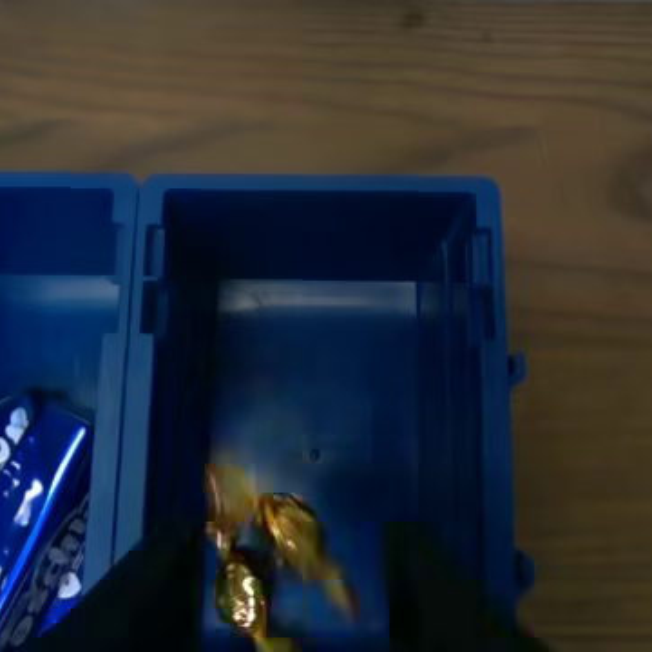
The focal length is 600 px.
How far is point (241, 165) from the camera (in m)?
0.259
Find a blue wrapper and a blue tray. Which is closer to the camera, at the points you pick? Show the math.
Blue wrapper: at (26, 509), depth ≈ 18.6 cm
Blue tray: at (321, 368), depth ≈ 23.7 cm
Compare the depths: 18.6 < 23.7
Answer: blue wrapper
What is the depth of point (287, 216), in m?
0.189
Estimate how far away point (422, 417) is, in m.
0.225
